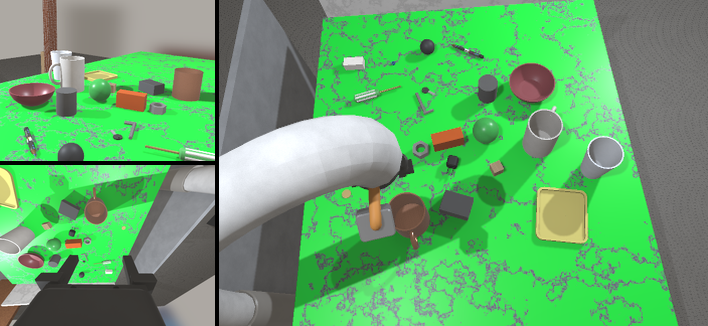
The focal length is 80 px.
The camera sees the block located at (68, 209) at a depth of 34cm.
Measured from the camera, pixel (9, 228) is 39cm away.
The ball located at (53, 245) has a depth from the camera of 40cm.
Relative to the camera, the nut located at (87, 242) sits at a depth of 47cm.
Along the camera's viewing axis, pixel (175, 195) is 44cm out.
Looking at pixel (162, 222) and pixel (29, 214), the one further back is pixel (162, 222).
The photo places the cube located at (47, 225) at a depth of 37cm.
